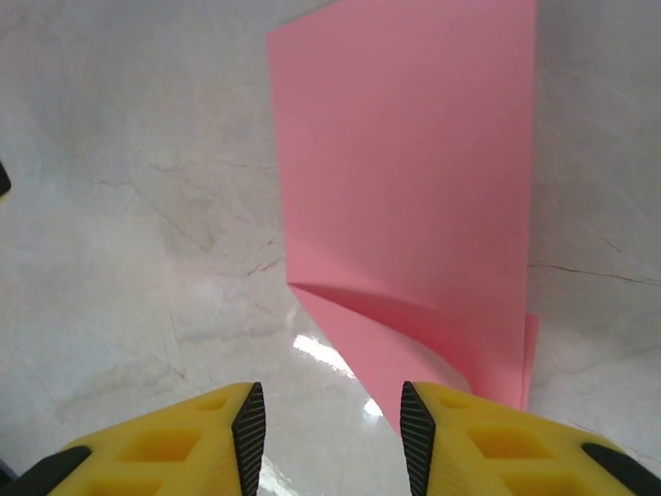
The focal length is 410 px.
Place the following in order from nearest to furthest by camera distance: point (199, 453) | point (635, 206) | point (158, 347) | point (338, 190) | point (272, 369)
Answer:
point (199, 453) → point (635, 206) → point (338, 190) → point (272, 369) → point (158, 347)

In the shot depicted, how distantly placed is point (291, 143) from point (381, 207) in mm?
47

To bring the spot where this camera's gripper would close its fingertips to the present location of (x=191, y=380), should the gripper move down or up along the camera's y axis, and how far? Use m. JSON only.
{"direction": "down", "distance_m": 0.031}

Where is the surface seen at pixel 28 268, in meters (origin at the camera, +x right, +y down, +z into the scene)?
(-0.195, 0.012, 0.264)

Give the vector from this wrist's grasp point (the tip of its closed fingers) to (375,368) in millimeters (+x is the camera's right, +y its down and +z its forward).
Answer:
(17, 10, 61)

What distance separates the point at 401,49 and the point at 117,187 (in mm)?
163

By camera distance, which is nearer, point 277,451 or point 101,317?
point 277,451

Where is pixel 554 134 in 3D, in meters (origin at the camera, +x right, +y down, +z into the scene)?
(0.070, -0.035, 0.123)

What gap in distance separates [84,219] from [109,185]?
0.03 meters

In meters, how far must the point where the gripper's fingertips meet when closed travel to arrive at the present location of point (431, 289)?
0.06

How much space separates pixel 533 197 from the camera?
5.00 inches

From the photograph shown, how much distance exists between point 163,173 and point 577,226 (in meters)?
0.18

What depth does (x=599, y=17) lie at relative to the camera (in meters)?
0.12

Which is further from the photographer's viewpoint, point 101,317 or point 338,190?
point 101,317

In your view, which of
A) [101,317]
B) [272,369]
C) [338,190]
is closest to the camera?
[338,190]

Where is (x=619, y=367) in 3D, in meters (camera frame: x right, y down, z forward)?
(0.088, 0.035, 0.120)

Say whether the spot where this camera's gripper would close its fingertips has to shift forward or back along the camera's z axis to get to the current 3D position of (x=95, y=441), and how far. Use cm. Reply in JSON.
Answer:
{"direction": "back", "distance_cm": 2.8}

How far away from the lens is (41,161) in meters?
0.25

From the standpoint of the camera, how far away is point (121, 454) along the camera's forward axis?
0.06m

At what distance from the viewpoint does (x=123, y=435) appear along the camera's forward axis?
66 millimetres

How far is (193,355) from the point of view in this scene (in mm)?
201

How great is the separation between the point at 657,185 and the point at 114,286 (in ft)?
0.80

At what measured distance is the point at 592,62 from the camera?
0.12m

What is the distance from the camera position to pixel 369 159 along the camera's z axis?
0.15 meters

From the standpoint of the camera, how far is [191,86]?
0.615ft

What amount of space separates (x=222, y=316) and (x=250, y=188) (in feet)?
0.20

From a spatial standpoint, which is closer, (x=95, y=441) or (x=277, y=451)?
(x=95, y=441)
